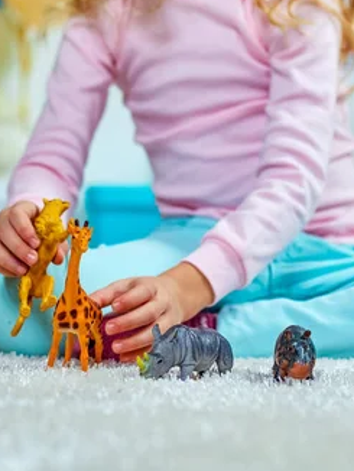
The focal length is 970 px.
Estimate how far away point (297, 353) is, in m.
0.709
